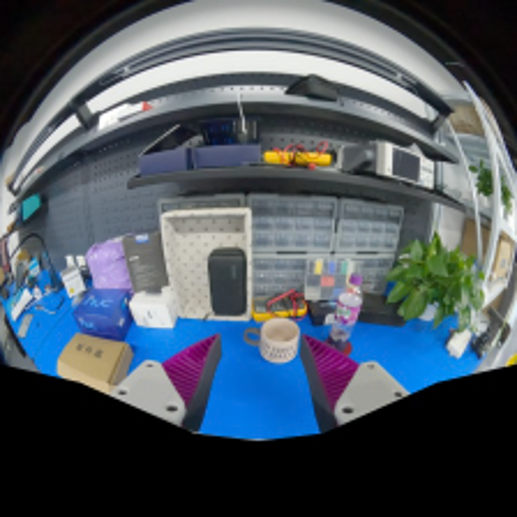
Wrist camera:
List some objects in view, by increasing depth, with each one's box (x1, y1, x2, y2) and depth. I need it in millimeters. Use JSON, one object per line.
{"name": "plastic bottle", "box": [328, 275, 362, 351], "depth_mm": 414}
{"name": "blue box", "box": [74, 289, 134, 342], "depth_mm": 446}
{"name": "blue box", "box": [138, 148, 192, 175], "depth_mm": 447}
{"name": "yellow multimeter", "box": [263, 150, 332, 166], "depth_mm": 475}
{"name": "blue box", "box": [192, 143, 261, 168], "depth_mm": 490}
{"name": "beige ceramic mug", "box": [245, 319, 300, 365], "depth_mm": 523}
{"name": "white small box", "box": [129, 289, 178, 328], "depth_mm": 546}
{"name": "black rectangular case", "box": [208, 247, 247, 316], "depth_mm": 556}
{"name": "purple bag", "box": [85, 240, 132, 293], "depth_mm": 558}
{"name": "black rectangular case", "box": [122, 231, 168, 293], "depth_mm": 571}
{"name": "beige pegboard bin", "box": [159, 208, 254, 321], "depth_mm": 597}
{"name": "yellow multimeter", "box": [252, 298, 307, 323], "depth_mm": 624}

